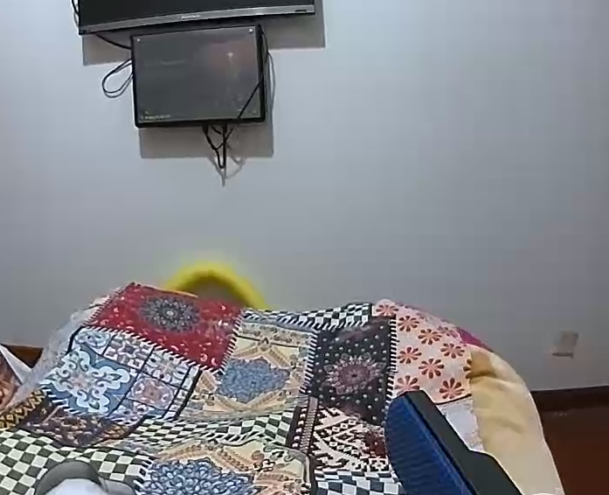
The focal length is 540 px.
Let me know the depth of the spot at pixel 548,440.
163 centimeters
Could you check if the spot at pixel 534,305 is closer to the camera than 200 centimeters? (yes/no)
Yes
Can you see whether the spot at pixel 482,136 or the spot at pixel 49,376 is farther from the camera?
The spot at pixel 482,136
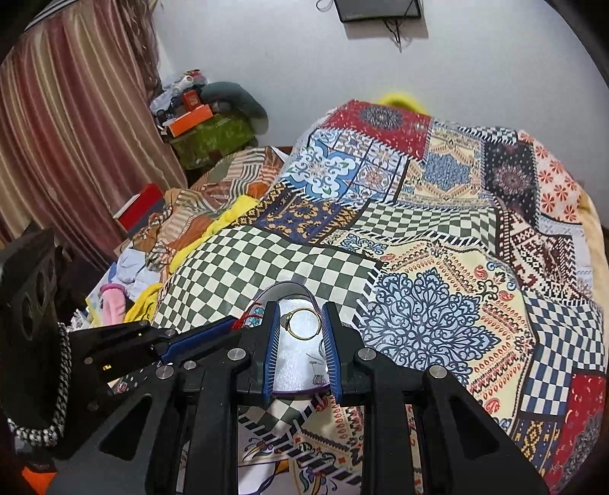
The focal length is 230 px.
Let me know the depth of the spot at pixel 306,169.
41 centimeters
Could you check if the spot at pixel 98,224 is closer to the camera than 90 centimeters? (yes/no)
No
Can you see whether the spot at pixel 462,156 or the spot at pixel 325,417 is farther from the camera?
The spot at pixel 462,156
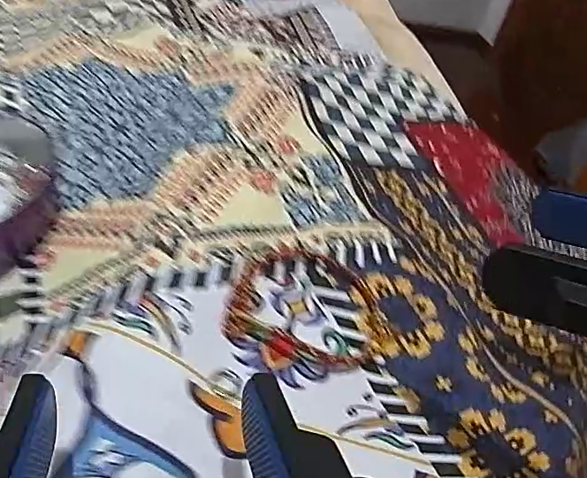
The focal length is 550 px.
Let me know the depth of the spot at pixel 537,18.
185 centimeters
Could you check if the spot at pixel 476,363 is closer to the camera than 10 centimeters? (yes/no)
No
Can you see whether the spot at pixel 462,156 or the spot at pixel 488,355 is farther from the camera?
The spot at pixel 462,156
